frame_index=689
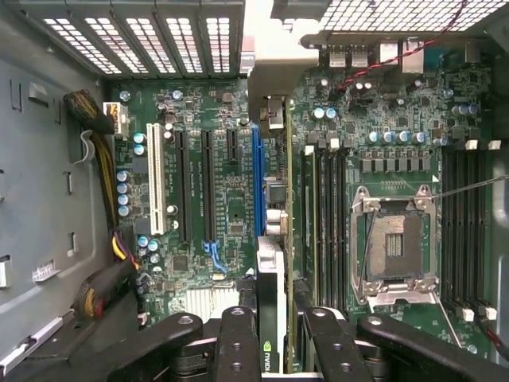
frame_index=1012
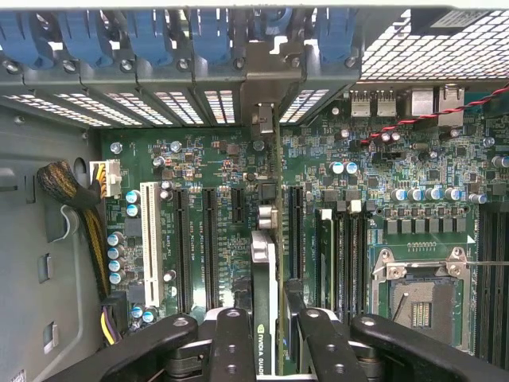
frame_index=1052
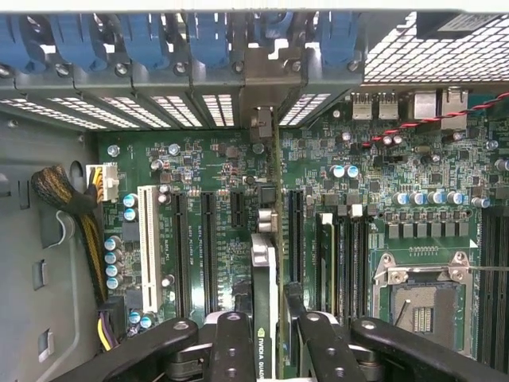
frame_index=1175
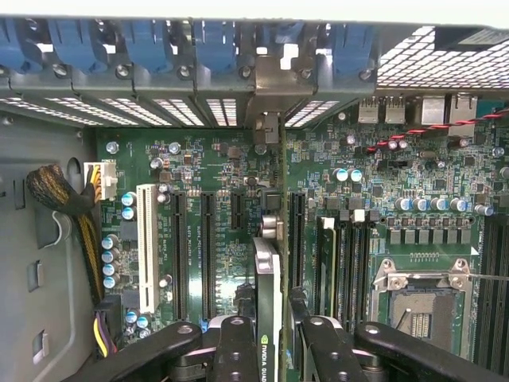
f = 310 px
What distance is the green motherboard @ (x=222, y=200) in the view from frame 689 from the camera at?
25.9 cm or so.
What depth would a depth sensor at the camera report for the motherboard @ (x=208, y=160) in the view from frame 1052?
22.0 cm, roughly.
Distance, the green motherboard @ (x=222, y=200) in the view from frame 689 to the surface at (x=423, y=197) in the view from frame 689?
My estimate is 17.1 cm.
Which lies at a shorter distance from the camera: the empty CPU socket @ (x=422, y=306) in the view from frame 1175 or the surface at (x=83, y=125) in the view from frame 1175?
That's the surface at (x=83, y=125) in the view from frame 1175.
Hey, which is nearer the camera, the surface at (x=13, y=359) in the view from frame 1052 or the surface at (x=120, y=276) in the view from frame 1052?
The closer one is the surface at (x=13, y=359) in the view from frame 1052.
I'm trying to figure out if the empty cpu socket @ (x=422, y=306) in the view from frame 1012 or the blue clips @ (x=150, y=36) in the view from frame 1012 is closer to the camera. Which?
I'd say the blue clips.
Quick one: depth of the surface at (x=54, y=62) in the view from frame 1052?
10.5 cm or so.
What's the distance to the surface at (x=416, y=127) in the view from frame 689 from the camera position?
Depth: 26.7 cm.
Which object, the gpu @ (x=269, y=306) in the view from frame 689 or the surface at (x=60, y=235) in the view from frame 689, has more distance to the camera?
The surface at (x=60, y=235) in the view from frame 689.
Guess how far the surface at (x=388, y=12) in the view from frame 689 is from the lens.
It's about 19.8 cm away.
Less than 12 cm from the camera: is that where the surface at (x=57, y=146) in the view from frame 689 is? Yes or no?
No
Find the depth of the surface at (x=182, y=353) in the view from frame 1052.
It's roughly 9.1 cm from the lens.
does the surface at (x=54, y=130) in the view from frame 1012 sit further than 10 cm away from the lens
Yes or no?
Yes
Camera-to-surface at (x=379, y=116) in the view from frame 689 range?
The camera is 26.4 cm from the surface at (x=379, y=116) in the view from frame 689.
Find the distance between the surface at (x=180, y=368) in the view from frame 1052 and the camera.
Around 9.1 cm.
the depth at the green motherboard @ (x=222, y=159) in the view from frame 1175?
It's roughly 21.5 cm from the lens.
